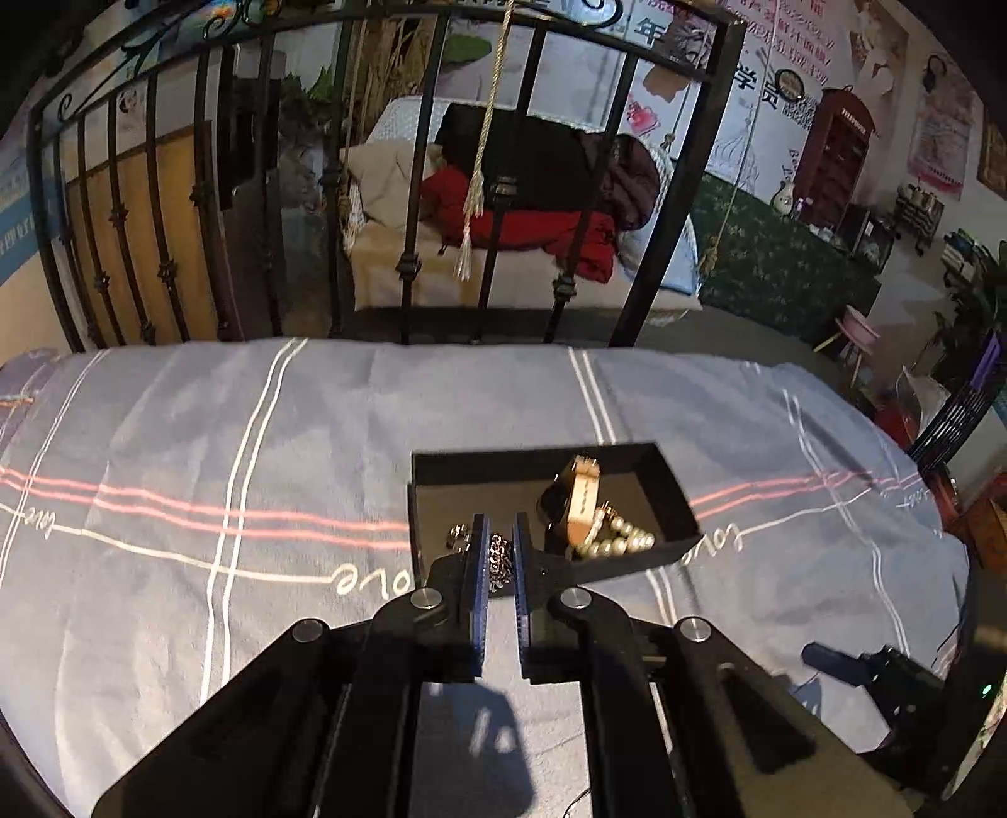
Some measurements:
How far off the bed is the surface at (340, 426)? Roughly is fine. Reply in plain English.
Its height is 0 millimeters.
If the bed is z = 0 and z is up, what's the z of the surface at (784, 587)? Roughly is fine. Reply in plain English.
It's 15 millimeters up.
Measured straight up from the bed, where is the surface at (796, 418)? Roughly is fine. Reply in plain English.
It's 23 millimeters up.
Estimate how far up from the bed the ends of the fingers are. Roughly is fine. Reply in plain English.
The tips are 123 millimeters up.
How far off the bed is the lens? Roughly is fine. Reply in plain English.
The camera is at 240 millimeters.
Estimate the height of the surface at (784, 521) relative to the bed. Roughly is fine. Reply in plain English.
It's 18 millimeters up.
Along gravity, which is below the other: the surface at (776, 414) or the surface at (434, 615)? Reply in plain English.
The surface at (776, 414) is lower.
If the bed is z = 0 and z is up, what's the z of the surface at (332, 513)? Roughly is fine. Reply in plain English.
Its height is 0 millimeters.
